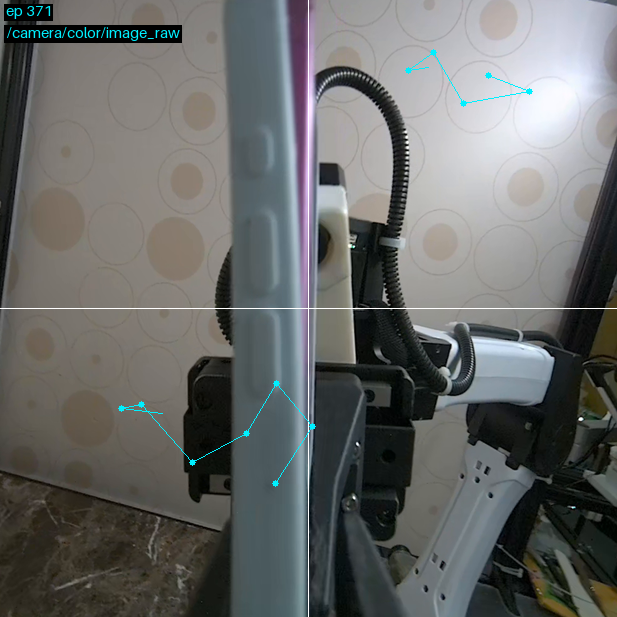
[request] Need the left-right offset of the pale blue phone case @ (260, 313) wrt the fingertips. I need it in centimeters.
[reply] left by 0.3 cm
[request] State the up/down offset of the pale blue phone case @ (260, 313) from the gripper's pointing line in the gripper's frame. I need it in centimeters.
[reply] up by 6.0 cm
